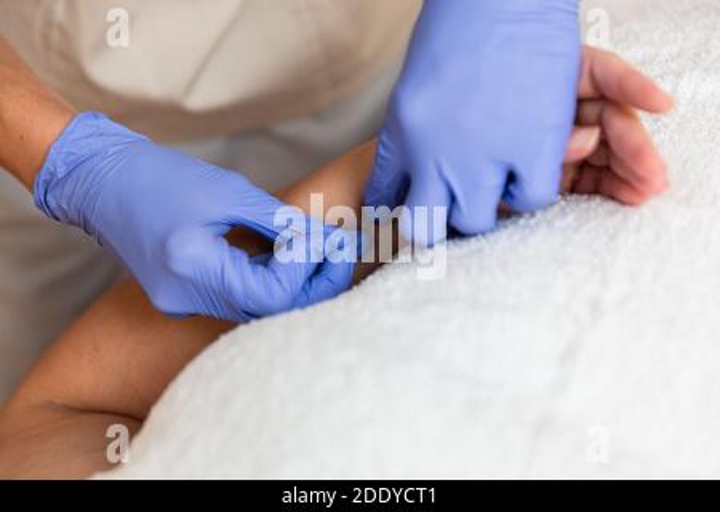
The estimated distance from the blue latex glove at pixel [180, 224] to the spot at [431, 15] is 164 mm.
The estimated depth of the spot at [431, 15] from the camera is 738 mm.
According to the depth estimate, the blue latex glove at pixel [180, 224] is 746 mm from the camera.
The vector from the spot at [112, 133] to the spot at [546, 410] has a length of 302 mm.
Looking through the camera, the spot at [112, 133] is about 789 mm away.
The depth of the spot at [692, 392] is 635 mm.
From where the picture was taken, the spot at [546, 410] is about 613 mm away.
